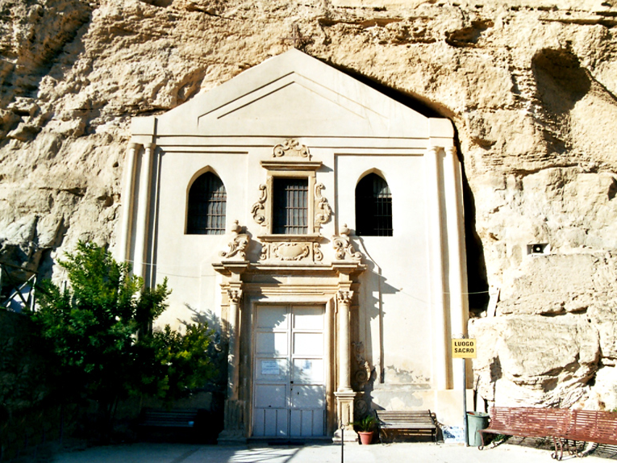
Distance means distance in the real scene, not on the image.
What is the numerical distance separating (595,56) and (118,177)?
1105 centimetres

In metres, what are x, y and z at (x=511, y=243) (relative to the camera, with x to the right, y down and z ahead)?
(4.35, 0.25, 12.96)

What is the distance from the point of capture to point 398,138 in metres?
13.9

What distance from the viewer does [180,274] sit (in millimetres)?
13026

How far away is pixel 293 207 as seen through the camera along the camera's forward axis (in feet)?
45.0

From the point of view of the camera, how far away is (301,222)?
1364 centimetres

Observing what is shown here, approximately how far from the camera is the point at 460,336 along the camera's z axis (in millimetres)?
12531

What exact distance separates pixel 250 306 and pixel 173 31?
7161 millimetres

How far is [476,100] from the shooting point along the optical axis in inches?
538

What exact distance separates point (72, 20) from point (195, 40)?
3.09 meters

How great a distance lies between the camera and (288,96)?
1410 centimetres

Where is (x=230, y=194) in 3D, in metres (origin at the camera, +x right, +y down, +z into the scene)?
(-1.78, -0.84, 13.59)

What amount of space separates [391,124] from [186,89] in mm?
5021

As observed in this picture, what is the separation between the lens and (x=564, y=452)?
1018cm

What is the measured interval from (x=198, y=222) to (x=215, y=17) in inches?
206

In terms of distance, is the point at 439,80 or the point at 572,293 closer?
the point at 572,293

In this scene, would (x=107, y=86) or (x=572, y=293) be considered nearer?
(x=572, y=293)

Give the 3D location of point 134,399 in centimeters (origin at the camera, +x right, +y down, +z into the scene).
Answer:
(-361, 349, 1233)

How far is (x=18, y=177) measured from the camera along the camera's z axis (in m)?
13.6

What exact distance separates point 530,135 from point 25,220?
11.4 m
